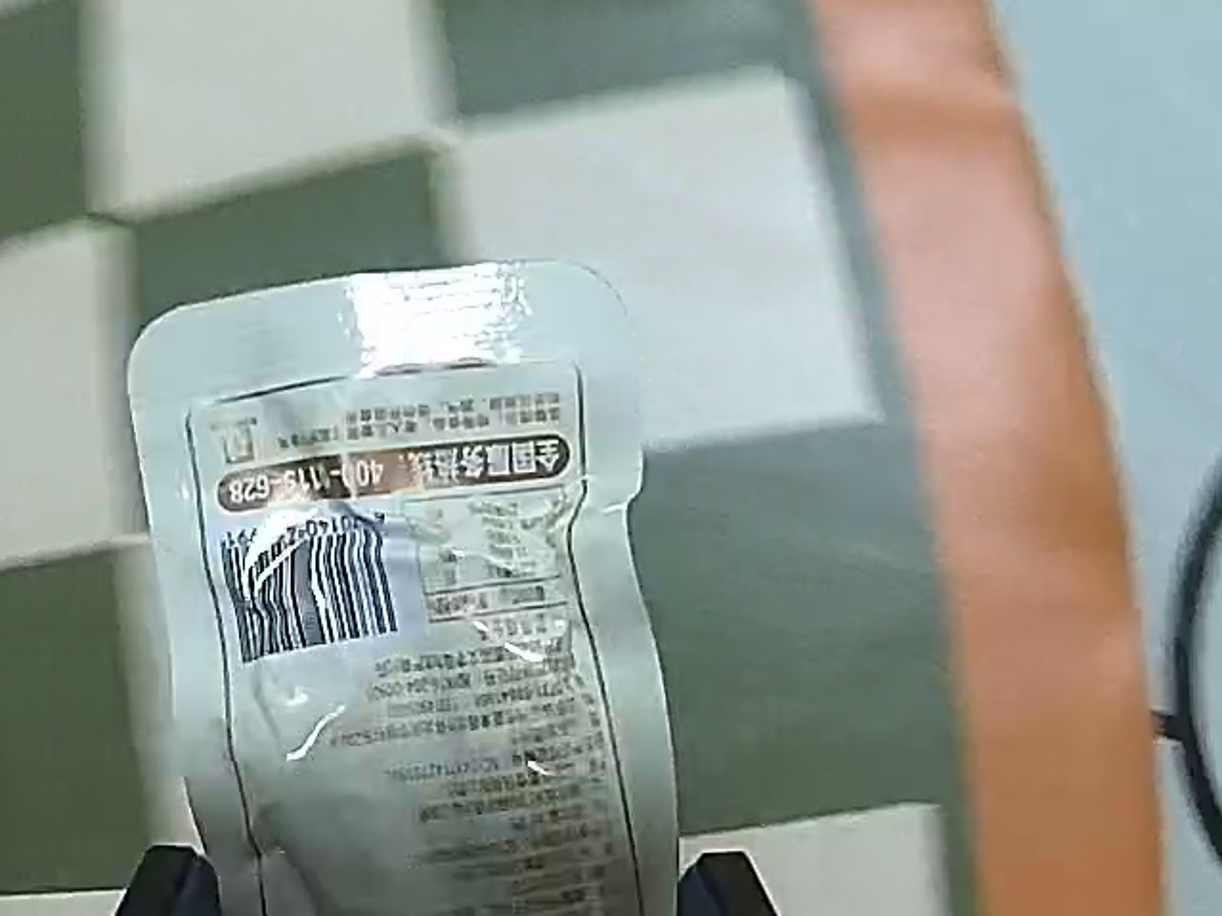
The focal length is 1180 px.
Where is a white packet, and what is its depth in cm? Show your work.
Pixel: (425, 748)
Endpoints: (196, 819), (670, 753)
Size in the image = √((670 − 196)² + (819 − 753)²) = 479 px
True size ≈ 5.4 cm
Distance = focal length × true size ÷ size in the image = 1180 × 5.4 ÷ 479 = 13.3 cm
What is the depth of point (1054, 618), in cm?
21.0
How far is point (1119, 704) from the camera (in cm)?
20.6
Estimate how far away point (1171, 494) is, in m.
0.208
